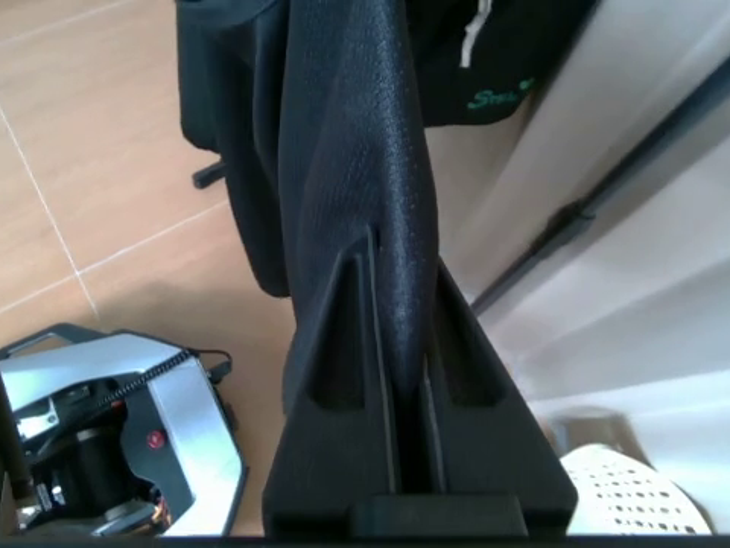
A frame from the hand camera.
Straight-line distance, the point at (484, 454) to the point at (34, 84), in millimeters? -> It's about 1695 mm.
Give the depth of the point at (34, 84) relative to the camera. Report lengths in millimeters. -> Close to 1349 mm.
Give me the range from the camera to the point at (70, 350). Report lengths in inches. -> 35.0 in or so.
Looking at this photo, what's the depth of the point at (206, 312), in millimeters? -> Its depth is about 1188 mm.
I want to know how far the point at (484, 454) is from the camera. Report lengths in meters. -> Looks like 0.081 m.
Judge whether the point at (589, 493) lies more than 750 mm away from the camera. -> yes
